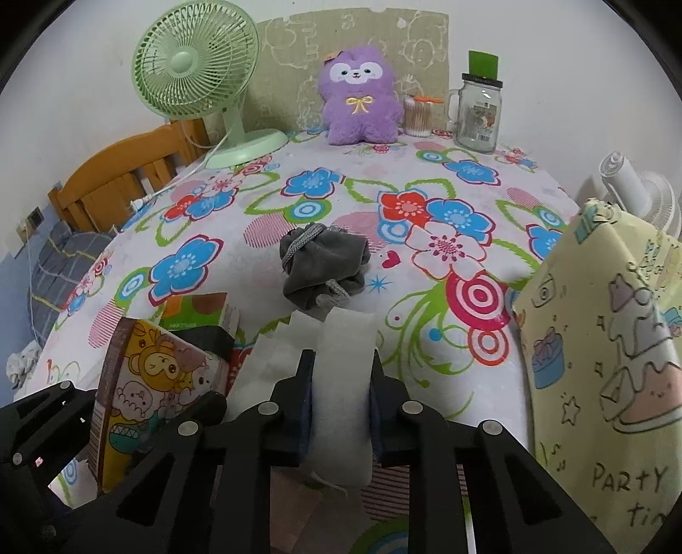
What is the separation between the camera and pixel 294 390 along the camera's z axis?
0.291 feet

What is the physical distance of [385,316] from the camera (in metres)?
0.17

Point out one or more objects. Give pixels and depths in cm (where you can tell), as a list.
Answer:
- white fan (631,188)
- plain white wall (554,51)
- wooden headboard (124,179)
- green desk fan (196,64)
- table (264,264): 20.9 cm

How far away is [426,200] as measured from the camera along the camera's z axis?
0.25 meters

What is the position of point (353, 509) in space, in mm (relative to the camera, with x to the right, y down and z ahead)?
(7, 103, 93)

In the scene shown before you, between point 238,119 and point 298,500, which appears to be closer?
point 298,500

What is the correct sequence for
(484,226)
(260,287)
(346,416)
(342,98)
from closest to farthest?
(346,416), (260,287), (484,226), (342,98)

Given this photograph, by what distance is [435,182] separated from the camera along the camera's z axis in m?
0.28

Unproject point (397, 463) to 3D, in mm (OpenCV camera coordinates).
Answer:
(18, 51, 66)

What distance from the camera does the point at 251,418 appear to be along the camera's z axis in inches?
2.82

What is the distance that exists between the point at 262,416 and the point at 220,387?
0.238 feet

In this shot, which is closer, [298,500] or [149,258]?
[298,500]

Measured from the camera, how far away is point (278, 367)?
0.12 metres

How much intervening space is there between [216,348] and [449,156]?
397 millimetres

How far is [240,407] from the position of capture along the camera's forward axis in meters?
0.11

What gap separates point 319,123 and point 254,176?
26.3cm

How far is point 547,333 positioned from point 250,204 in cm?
30.1

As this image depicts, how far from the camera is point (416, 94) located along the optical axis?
0.41 metres
